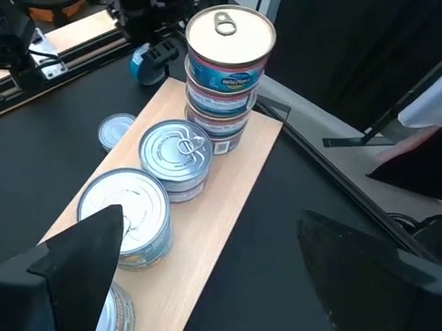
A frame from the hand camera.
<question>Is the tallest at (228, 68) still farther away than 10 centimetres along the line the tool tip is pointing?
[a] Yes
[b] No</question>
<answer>[a]</answer>
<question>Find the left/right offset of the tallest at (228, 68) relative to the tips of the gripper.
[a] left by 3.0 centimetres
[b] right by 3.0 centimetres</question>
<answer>[b]</answer>
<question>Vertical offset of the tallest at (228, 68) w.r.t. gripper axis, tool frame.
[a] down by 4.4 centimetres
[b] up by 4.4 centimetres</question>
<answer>[b]</answer>
